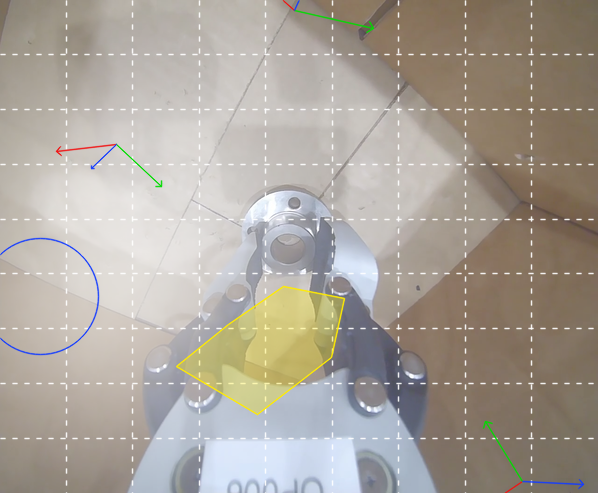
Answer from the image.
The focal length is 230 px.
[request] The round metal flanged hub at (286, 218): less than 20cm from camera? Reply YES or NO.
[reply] YES
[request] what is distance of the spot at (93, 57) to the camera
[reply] 9.2cm
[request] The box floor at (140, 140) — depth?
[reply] 11.0cm
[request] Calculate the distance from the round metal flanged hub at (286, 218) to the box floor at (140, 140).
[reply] 8.3cm
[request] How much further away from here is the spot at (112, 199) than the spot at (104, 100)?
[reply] 2.1cm
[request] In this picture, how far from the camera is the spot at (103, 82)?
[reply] 9.7cm
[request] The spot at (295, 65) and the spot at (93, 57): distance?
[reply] 9.1cm
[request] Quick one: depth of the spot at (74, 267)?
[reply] 13.9cm
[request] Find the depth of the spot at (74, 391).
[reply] 10.9cm
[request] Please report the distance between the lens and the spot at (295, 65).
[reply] 9.9cm
